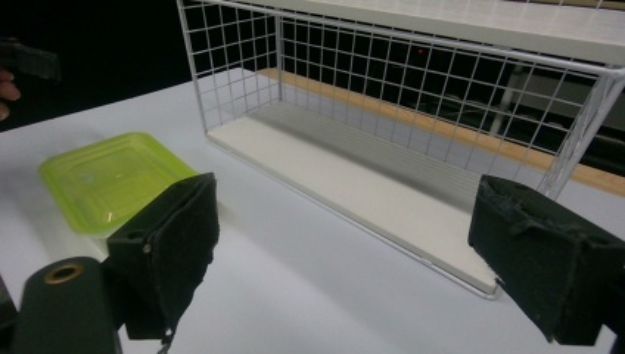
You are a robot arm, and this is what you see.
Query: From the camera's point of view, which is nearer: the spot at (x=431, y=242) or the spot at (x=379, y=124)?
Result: The spot at (x=431, y=242).
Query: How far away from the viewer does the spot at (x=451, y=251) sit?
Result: 28.5 cm.
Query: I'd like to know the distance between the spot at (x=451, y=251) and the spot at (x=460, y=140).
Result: 23.9 cm.
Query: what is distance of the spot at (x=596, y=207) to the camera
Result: 36.3 cm.
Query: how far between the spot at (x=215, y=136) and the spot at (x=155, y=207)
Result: 38.8 cm.
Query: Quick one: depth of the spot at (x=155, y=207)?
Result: 7.5 cm.
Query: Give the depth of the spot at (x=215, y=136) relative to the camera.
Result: 44.5 cm.
